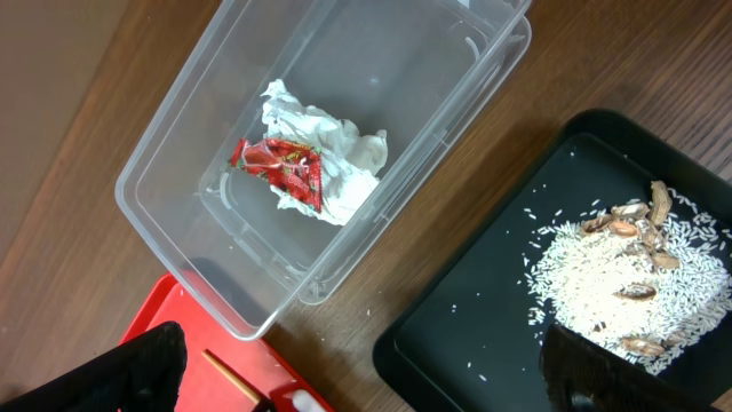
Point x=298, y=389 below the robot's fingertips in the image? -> Yes.
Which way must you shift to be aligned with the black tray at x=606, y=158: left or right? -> Right.
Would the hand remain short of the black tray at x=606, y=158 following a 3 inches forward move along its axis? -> Yes.
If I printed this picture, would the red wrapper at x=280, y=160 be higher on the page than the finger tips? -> Yes.
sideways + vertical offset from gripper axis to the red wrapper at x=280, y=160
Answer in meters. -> Left 0.076 meters; down 0.032 meters.
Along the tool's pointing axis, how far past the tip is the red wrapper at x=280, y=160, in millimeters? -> 252 millimeters.
